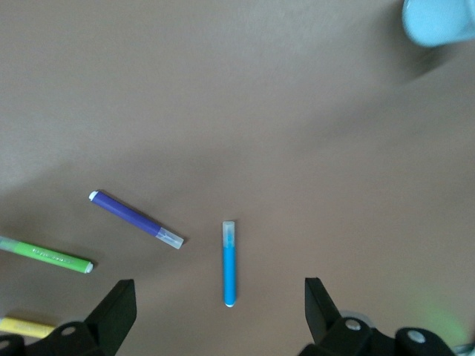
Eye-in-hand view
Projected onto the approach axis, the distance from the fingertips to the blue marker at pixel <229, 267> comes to 225 mm.
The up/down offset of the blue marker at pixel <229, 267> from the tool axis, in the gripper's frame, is 89 mm down.
